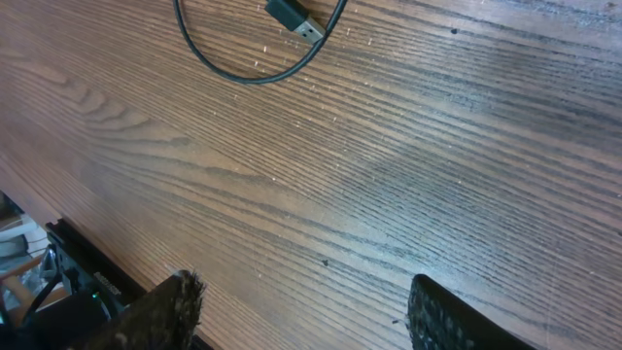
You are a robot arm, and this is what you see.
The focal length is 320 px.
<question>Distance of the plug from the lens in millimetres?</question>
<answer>The plug has a depth from the camera of 159 mm.</answer>
